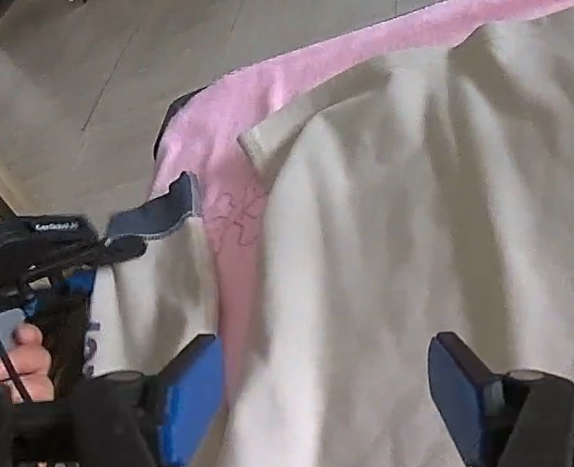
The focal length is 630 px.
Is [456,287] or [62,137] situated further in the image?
[62,137]

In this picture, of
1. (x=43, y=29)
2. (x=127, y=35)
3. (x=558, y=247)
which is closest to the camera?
(x=558, y=247)

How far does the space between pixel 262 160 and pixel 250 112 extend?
0.067m

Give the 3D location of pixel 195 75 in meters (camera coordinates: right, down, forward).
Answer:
(-0.221, -0.374, 1.466)

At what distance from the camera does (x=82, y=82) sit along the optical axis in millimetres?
1833

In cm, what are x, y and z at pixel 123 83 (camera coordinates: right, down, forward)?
(-45.1, -40.3, 165.6)

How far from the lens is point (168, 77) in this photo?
1527 millimetres

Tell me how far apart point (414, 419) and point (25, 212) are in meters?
0.329

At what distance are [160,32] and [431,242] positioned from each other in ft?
5.139

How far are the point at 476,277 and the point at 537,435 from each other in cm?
24.5

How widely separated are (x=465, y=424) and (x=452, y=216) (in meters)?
0.253

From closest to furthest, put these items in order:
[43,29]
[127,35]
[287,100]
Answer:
[287,100], [127,35], [43,29]

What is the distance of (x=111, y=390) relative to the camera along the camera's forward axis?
0.090 m

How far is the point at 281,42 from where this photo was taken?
134.0 cm

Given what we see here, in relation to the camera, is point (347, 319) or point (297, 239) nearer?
point (347, 319)

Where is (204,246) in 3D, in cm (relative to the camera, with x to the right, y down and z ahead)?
(-5.8, 0.9, 44.1)

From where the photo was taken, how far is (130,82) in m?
1.632

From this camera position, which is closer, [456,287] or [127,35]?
[456,287]

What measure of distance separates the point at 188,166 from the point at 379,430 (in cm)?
29.3

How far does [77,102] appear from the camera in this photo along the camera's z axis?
69.51 inches

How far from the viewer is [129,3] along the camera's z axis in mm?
2032

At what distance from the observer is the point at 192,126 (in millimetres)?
544

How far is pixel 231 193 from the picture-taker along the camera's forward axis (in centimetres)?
46.0
